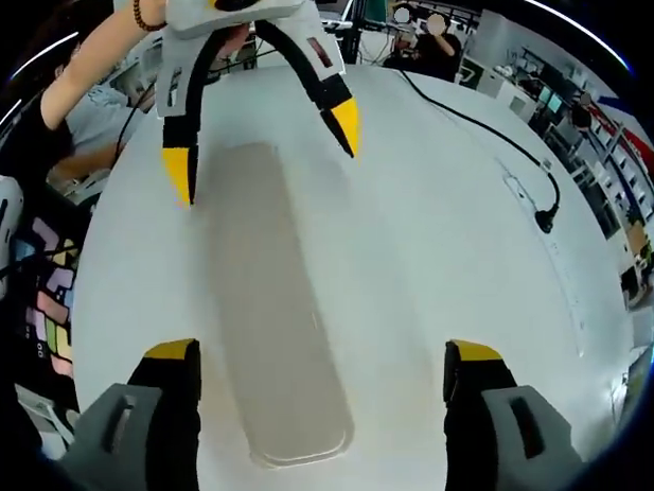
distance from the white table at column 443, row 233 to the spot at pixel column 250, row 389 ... 196 mm.
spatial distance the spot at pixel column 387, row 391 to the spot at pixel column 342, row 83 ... 211 mm.
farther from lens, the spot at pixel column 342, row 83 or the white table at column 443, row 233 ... The white table at column 443, row 233.
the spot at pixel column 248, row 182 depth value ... 194 mm.
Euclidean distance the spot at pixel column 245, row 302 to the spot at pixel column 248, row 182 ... 112 mm.
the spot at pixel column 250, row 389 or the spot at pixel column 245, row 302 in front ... The spot at pixel column 250, row 389.
